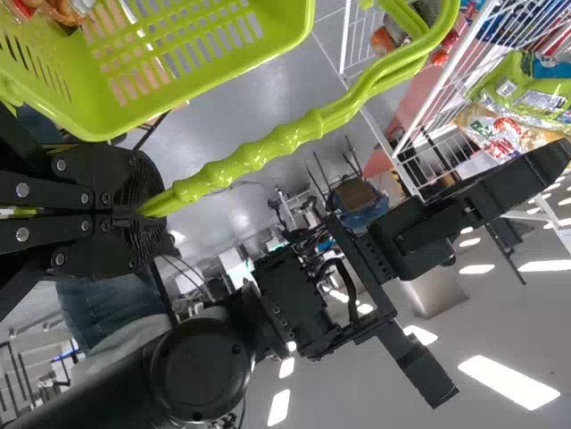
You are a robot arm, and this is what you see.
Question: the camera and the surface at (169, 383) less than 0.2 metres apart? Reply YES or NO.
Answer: NO.

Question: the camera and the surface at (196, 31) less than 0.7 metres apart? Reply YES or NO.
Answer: YES.

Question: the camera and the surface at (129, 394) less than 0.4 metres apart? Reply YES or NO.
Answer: YES.

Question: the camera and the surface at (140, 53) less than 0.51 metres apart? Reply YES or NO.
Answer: YES.

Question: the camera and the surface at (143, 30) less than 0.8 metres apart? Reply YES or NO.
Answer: YES.

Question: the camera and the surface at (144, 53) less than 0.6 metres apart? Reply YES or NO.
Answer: YES.

